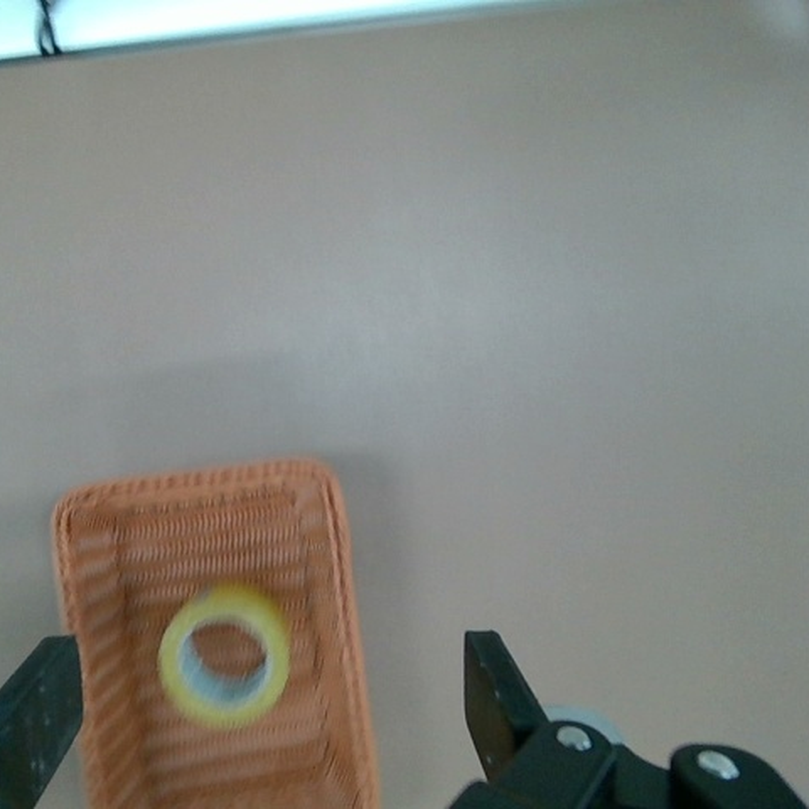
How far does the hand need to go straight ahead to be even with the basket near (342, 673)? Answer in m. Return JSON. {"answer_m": 0.369}
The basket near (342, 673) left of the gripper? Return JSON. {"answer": false}
